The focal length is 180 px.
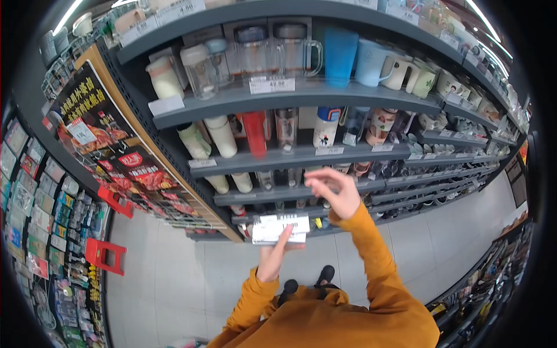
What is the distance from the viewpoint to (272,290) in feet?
1.07

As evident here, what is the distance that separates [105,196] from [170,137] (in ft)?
5.95

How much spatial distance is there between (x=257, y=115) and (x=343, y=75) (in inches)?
10.23

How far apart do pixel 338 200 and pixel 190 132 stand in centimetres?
45.4

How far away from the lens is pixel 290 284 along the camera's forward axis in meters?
1.29

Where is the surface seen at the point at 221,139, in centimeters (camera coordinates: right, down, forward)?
(-14.8, -12.3, 54.5)

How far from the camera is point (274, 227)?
338mm

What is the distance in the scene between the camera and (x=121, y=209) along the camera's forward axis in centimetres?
163.3

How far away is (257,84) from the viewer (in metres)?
0.35

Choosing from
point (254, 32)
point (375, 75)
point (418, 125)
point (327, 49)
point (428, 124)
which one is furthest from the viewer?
point (418, 125)

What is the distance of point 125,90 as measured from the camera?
0.28 metres

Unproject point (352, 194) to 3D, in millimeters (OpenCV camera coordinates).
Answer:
(151, 29, 296)

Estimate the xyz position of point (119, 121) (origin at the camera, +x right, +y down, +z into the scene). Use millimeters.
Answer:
(-357, -134, 298)

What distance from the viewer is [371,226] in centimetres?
29.3

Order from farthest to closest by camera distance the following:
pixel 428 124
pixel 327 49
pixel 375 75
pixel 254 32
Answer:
pixel 428 124
pixel 375 75
pixel 327 49
pixel 254 32

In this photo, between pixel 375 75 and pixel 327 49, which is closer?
pixel 327 49

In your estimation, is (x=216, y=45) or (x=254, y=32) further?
(x=216, y=45)

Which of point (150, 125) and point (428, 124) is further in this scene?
point (428, 124)

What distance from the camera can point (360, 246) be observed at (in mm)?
339

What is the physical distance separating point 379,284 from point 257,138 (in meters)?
0.52

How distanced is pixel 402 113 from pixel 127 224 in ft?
9.08

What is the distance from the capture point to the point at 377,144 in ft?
1.81

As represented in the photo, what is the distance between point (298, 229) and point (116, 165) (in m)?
0.57
